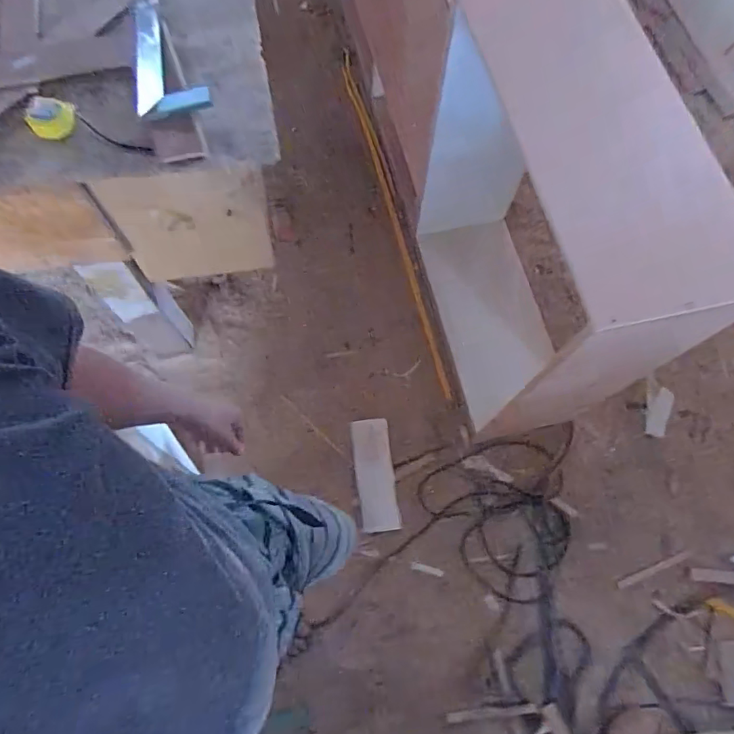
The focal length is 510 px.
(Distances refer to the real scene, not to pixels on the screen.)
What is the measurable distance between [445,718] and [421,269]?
1.205 m

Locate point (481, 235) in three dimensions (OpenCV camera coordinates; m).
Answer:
(0.369, -0.426, 1.642)

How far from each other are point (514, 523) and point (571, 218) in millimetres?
896

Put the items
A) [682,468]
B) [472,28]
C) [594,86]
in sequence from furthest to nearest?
[682,468] > [594,86] > [472,28]

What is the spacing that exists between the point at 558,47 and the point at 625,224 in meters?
0.576

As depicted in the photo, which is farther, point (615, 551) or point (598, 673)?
point (615, 551)

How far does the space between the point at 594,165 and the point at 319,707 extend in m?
1.579

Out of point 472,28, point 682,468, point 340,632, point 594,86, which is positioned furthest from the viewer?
point 682,468

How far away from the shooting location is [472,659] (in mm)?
1290

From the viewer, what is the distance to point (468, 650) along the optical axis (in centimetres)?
129.9

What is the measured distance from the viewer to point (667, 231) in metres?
1.430

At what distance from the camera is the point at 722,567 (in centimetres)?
136.5

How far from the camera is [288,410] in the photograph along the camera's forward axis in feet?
4.970

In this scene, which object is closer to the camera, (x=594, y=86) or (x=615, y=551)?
(x=594, y=86)

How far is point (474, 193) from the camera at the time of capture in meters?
1.490

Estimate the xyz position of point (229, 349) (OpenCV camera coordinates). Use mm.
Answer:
(-420, -55, 1554)

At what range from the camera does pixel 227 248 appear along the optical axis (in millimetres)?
1033

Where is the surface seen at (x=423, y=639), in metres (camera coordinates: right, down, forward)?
(0.146, 0.704, 1.310)

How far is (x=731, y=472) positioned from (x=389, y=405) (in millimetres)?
1002

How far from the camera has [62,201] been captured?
0.841 metres

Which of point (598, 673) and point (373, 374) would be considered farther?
point (373, 374)

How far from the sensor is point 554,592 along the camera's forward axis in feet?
4.380

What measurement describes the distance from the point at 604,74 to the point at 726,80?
41.16 inches
